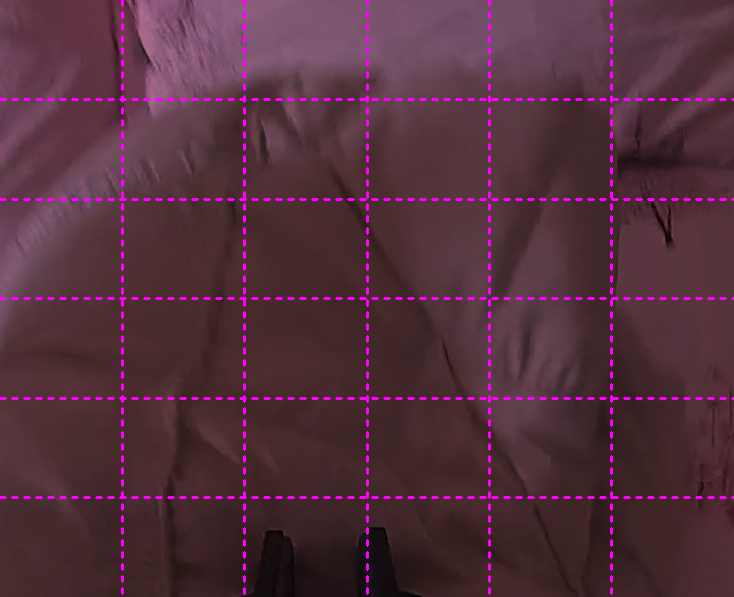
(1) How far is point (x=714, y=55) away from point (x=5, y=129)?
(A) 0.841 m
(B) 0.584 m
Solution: B
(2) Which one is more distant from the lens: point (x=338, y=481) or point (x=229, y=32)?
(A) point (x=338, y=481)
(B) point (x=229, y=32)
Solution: B
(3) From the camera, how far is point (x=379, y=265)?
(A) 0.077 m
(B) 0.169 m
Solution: B
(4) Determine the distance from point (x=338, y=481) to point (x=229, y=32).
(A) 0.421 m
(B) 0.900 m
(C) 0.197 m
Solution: A
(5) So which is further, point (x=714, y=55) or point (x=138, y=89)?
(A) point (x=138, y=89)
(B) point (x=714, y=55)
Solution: A
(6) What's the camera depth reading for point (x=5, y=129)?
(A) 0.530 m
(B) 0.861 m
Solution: A
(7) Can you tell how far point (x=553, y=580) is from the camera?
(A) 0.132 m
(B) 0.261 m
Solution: A
